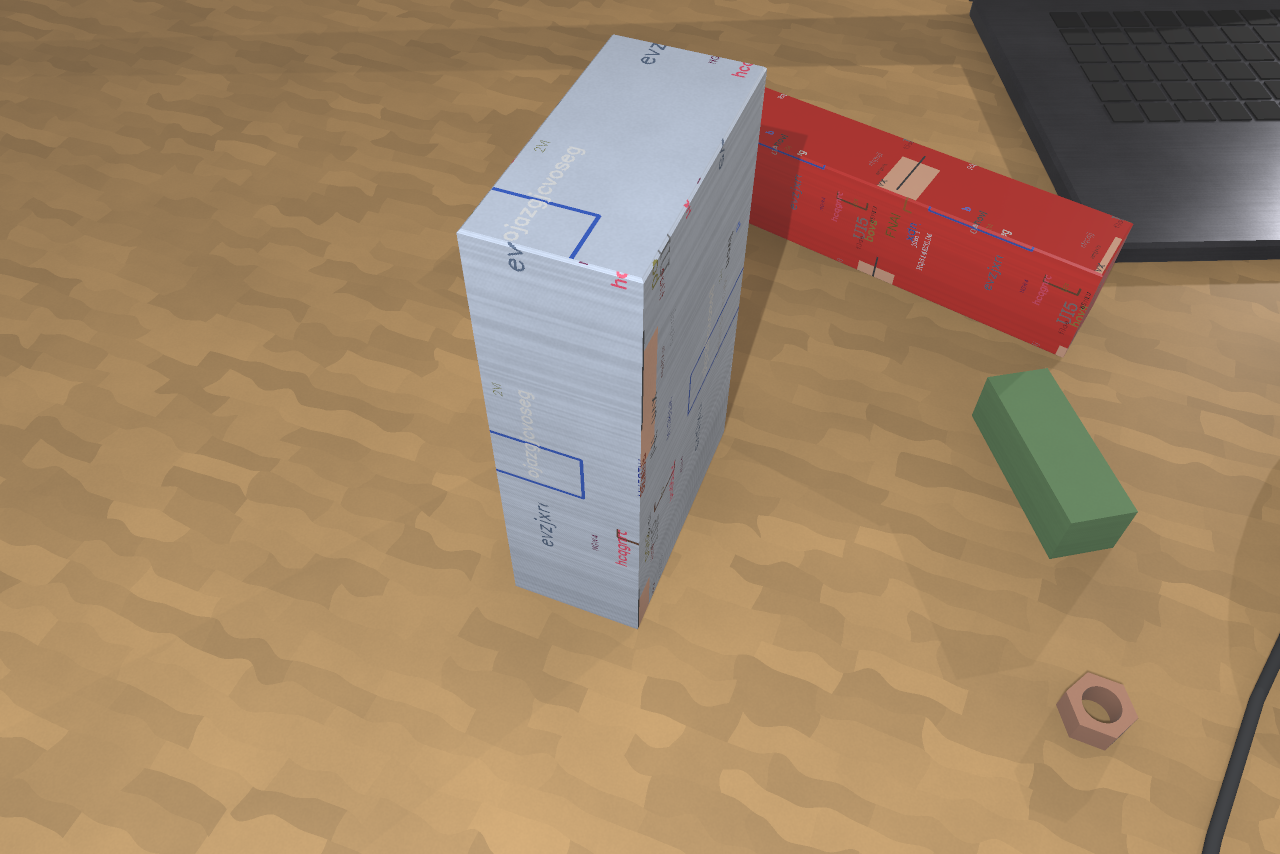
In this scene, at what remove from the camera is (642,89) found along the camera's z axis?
0.266 m

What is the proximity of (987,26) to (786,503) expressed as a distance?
362 millimetres

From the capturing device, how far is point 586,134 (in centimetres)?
25.3

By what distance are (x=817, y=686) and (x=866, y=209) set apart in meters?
0.212

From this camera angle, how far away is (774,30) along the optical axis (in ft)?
1.952

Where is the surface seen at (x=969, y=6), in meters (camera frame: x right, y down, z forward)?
(0.203, -0.260, 0.616)

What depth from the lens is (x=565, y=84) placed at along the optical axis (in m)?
0.556

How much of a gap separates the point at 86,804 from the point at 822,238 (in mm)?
358

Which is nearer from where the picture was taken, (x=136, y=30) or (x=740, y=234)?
(x=740, y=234)

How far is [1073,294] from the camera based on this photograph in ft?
1.318

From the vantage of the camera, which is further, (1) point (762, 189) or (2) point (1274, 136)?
(2) point (1274, 136)

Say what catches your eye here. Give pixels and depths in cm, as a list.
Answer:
- block [1052,464]: 36.0 cm
- box [932,223]: 41.9 cm

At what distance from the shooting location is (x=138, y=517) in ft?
1.211

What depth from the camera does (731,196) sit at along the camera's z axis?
0.917 ft

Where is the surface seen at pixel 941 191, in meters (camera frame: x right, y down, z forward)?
(0.127, -0.100, 0.421)

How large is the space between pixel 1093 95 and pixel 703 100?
36.3cm

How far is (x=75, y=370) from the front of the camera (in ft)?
1.363

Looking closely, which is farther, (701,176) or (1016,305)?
(1016,305)
